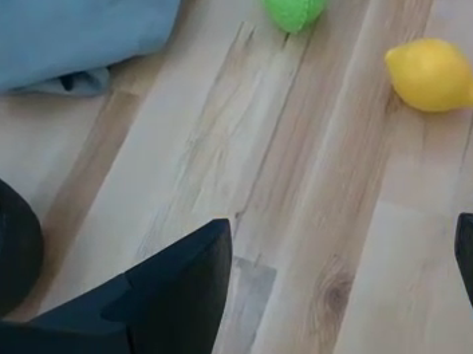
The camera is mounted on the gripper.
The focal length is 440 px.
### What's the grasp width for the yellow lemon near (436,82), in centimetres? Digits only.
4.5

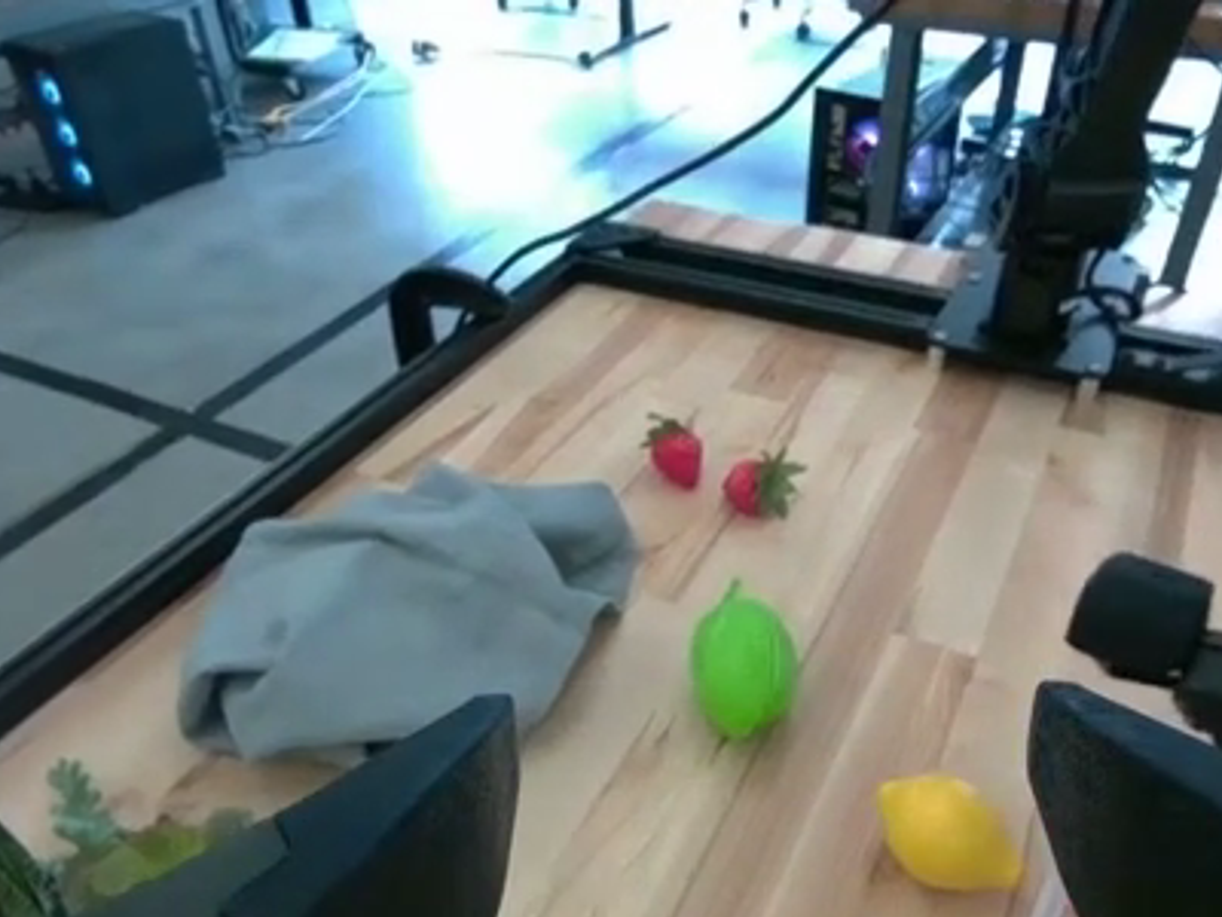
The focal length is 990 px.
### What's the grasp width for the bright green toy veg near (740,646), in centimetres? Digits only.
4.7

